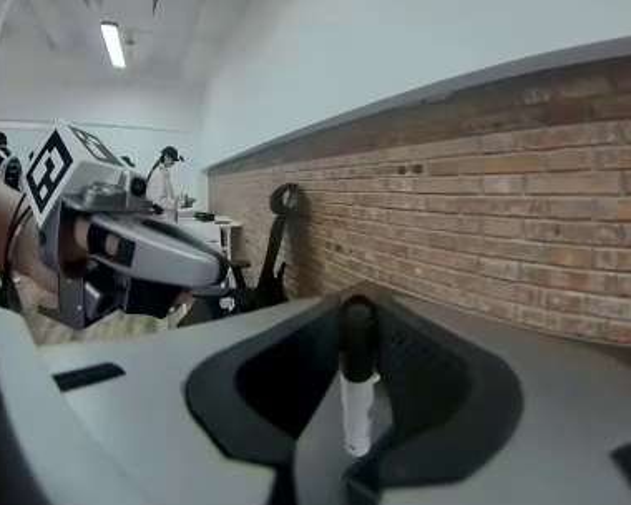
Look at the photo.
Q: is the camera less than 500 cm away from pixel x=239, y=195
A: Yes
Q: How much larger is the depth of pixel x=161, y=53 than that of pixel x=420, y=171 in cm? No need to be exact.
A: 216 cm
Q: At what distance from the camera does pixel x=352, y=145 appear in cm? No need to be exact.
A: 101 cm
